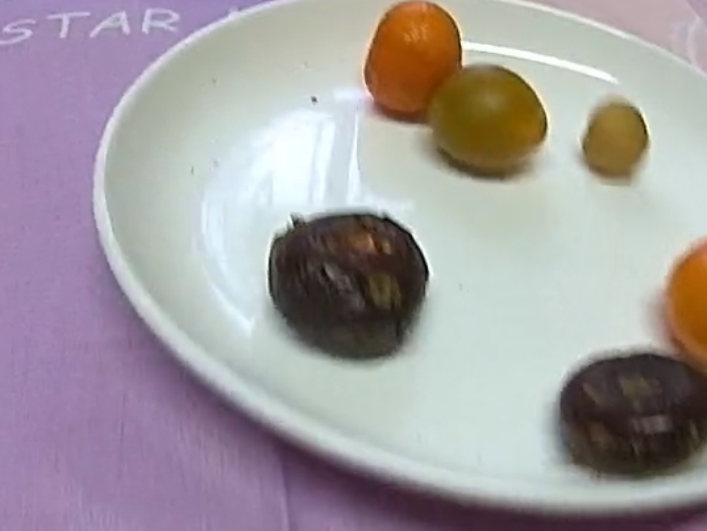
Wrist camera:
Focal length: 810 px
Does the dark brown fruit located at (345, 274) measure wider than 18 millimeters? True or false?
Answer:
true
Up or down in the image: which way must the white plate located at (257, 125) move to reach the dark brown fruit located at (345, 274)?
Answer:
down
